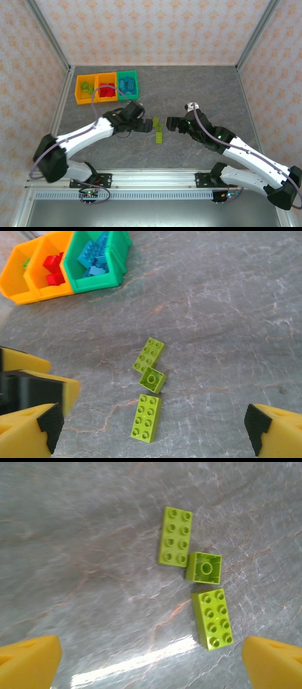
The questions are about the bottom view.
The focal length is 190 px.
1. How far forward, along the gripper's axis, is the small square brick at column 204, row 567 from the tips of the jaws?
0.12 metres
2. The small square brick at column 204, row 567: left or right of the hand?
right
